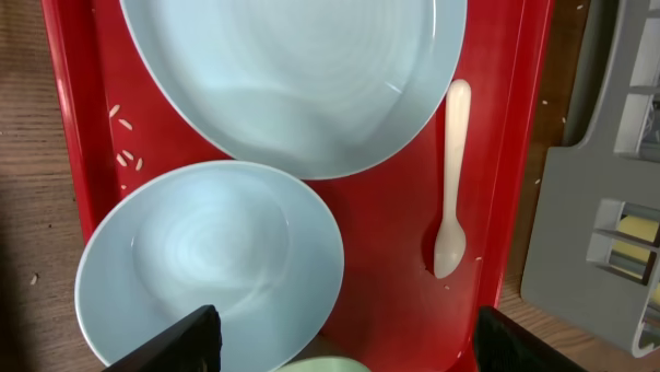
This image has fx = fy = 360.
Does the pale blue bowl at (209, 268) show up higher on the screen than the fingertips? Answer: yes
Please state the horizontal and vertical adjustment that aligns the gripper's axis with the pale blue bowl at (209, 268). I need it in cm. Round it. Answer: 8 cm to the left, then 5 cm down
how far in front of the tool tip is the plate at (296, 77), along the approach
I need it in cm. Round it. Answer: 14 cm
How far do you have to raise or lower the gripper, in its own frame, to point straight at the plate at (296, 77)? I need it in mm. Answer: 46 mm up
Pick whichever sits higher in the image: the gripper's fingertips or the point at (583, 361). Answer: the gripper's fingertips
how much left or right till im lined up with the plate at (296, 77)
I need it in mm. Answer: 30 mm to the left
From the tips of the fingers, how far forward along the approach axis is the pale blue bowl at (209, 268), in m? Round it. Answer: 0.10 m
